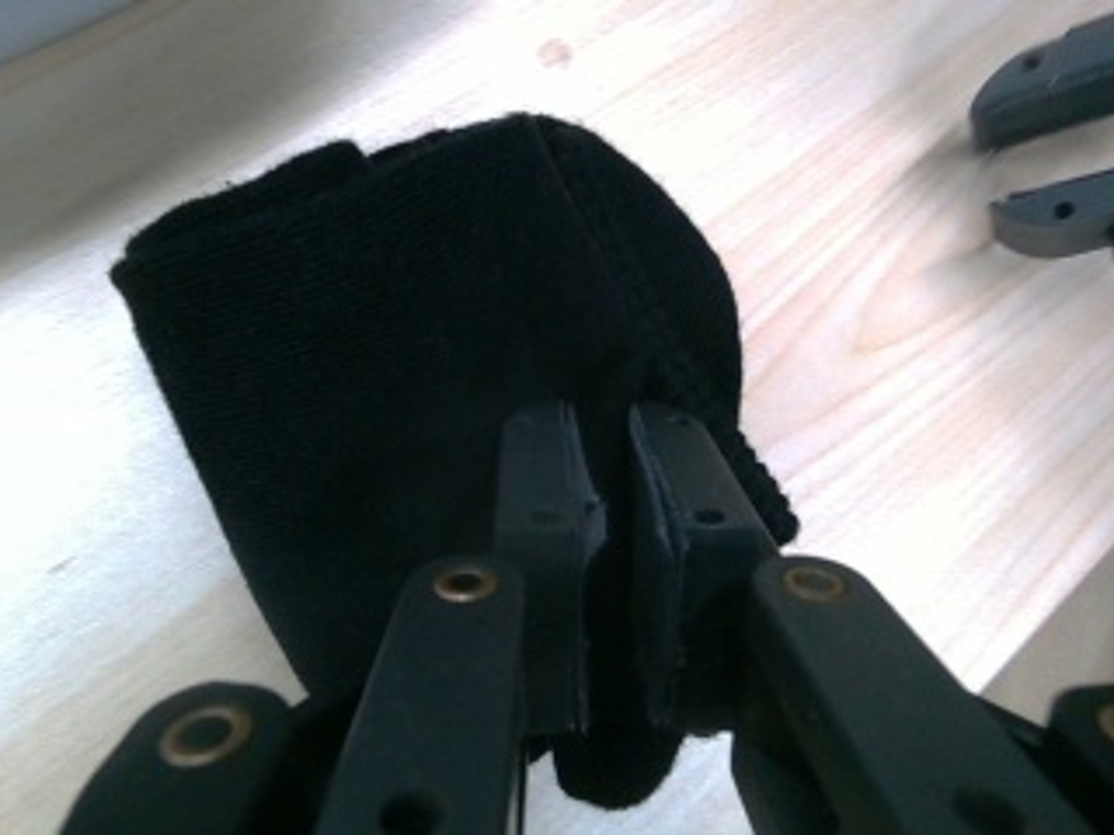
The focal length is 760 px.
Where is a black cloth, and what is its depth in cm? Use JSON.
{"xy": [436, 283], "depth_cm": 9.9}
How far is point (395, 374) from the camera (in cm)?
9.8
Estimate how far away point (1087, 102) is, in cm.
14.8
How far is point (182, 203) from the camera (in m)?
0.122
